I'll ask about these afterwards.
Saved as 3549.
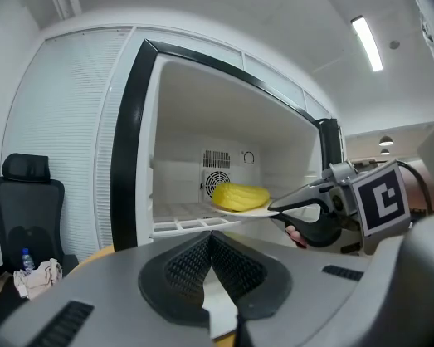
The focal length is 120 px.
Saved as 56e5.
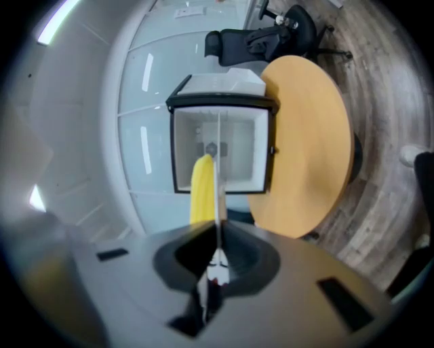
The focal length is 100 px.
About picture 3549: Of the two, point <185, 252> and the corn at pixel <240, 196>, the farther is the corn at pixel <240, 196>.
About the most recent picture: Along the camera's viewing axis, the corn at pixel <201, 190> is 13.8 centimeters out.
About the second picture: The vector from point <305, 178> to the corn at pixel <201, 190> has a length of 30.3 centimeters.
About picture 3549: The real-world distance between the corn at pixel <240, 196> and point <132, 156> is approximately 16.6 centimeters.
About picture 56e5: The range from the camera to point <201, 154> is 63.3 centimeters.
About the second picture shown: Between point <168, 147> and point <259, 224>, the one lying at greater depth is point <168, 147>.
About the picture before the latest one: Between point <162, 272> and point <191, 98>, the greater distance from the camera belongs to point <191, 98>.
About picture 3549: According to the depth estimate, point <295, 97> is 129.7 centimeters from the camera.
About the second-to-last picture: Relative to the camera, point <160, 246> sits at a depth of 7.5 centimeters.
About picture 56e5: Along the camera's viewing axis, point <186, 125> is 50.8 centimeters out.
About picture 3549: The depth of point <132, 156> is 8.7 centimeters.
